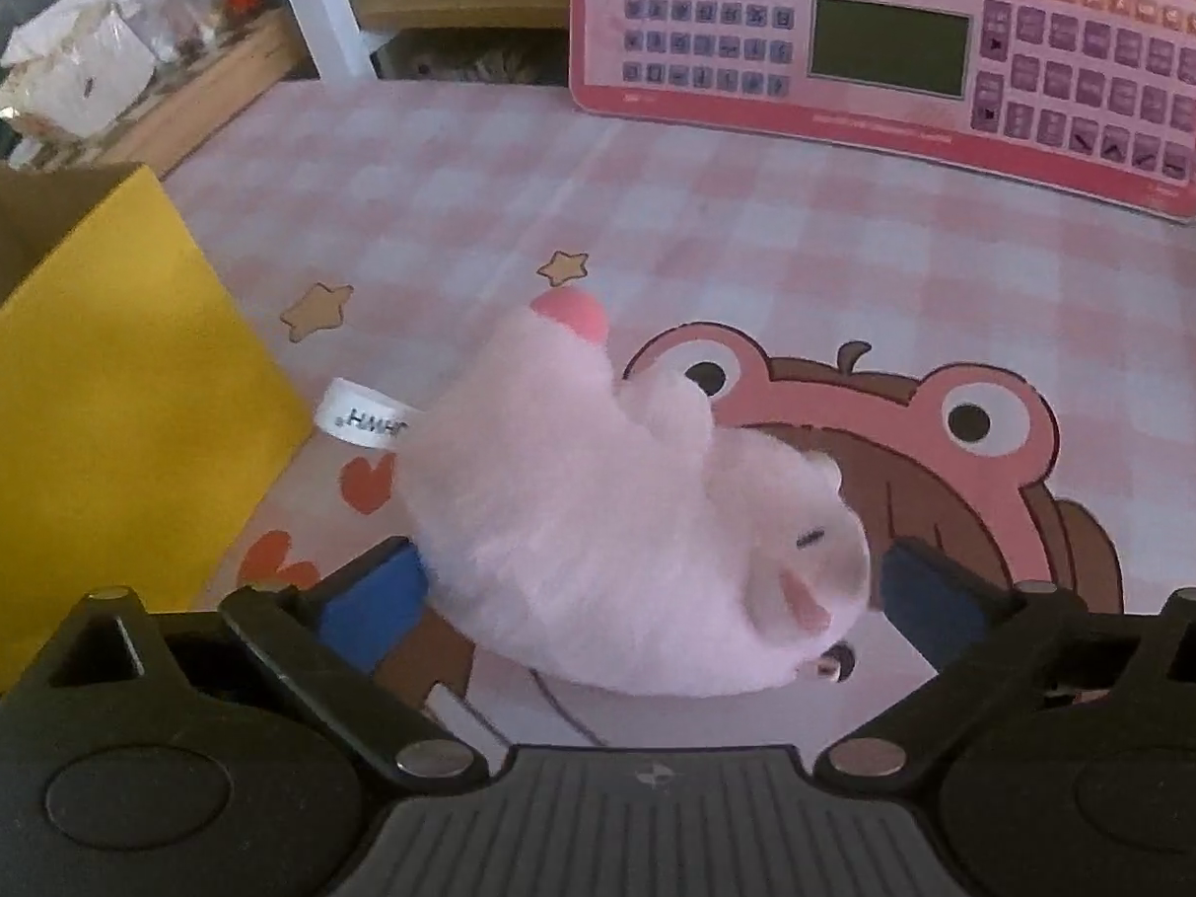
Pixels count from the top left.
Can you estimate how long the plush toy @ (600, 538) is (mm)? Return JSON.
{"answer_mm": 97}
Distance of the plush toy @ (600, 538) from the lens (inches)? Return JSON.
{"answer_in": 5}
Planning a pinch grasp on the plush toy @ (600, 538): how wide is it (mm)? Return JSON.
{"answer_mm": 65}
